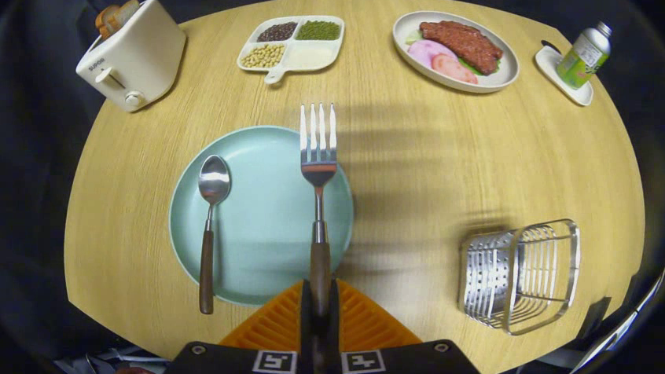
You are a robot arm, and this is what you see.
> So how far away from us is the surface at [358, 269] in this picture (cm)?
~24.8 cm
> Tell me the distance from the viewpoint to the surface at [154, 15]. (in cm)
~25.6 cm
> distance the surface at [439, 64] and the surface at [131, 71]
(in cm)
~44.5 cm
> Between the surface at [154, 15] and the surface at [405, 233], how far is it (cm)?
~54.0 cm
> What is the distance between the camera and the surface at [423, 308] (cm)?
~22.6 cm
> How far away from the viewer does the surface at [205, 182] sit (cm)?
~27.8 cm
